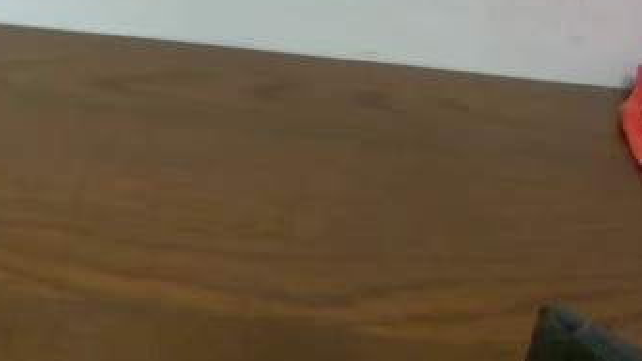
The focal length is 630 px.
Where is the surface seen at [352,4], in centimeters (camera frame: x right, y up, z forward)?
(2.8, 16.3, 57.9)

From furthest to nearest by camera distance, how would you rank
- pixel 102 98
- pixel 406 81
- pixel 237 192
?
pixel 406 81 > pixel 102 98 > pixel 237 192

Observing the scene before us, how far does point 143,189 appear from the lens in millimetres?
397

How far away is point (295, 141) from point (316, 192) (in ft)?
0.21

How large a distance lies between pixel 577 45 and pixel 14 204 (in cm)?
51.6

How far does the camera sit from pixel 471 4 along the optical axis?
0.59 m

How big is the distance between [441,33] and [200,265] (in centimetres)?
36.2

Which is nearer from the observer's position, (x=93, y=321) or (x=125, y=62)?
(x=93, y=321)

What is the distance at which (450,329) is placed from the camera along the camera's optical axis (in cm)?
34.8

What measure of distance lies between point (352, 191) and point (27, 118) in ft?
0.81

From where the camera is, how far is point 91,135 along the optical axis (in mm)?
436

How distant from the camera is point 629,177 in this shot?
20.29 inches

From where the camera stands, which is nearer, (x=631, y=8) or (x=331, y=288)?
(x=331, y=288)

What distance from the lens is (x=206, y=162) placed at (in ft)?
1.43

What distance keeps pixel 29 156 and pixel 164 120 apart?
0.356 feet

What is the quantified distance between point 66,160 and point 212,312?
16.6cm

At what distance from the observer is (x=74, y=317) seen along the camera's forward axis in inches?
11.90

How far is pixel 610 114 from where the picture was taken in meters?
0.60

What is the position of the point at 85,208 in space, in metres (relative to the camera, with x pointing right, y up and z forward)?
(-0.146, -0.018, 0.370)

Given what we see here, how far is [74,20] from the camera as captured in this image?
568 mm

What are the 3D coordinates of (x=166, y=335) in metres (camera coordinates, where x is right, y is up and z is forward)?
(-0.077, -0.076, 0.306)

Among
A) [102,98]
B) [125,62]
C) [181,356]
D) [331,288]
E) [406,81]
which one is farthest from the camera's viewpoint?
[406,81]

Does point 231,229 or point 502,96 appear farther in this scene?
point 502,96
